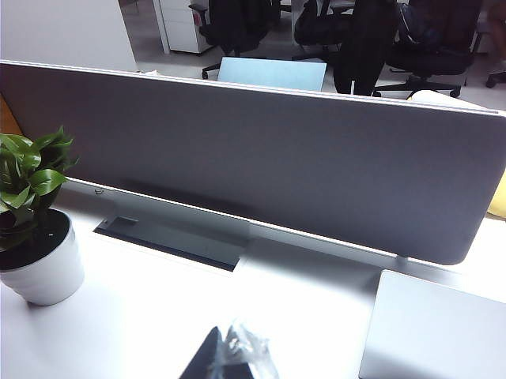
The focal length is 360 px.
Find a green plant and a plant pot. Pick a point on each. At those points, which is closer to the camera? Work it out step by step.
Green plant: at (32, 165), depth ≈ 56.7 cm
Plant pot: at (43, 270), depth ≈ 63.8 cm
Comparison: 56.7 < 63.8
Closer to the camera: green plant
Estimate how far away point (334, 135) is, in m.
0.615
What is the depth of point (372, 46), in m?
1.448
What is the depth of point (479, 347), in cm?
45.9
